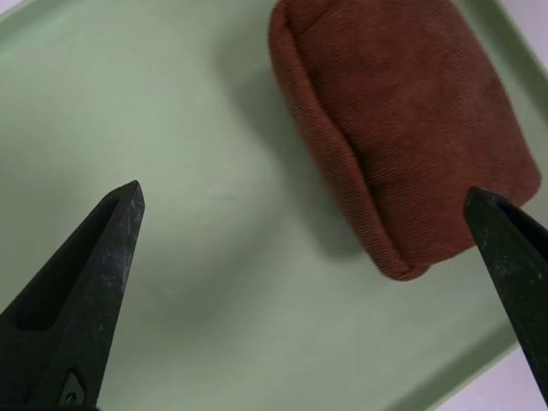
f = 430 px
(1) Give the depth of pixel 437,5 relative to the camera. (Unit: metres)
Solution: About 0.163 m
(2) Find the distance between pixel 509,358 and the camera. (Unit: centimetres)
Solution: About 22.2 cm
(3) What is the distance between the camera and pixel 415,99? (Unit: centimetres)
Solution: About 16.0 cm
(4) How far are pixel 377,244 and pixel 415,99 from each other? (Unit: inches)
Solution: About 2.2 in
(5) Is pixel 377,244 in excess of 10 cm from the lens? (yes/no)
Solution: Yes
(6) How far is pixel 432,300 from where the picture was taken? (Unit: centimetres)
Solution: About 21.9 cm
